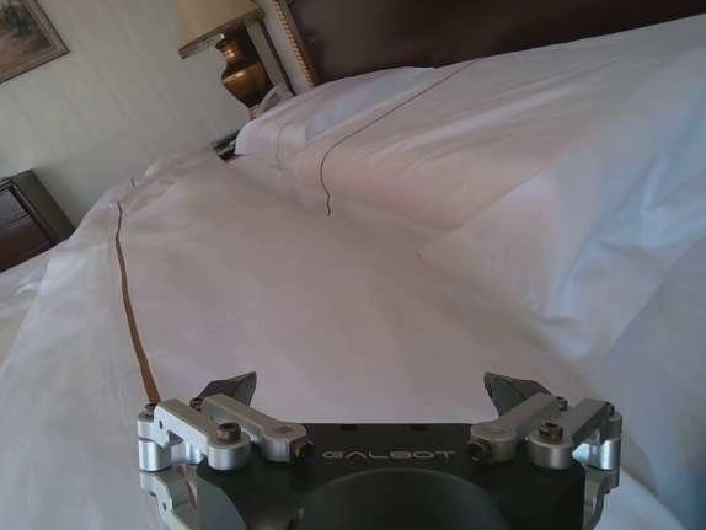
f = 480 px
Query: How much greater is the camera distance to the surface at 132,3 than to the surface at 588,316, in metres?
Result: 2.76 m
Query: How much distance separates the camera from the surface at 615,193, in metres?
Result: 0.35 m
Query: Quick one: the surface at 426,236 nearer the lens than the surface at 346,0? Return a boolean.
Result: true
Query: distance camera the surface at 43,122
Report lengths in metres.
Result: 3.09 m
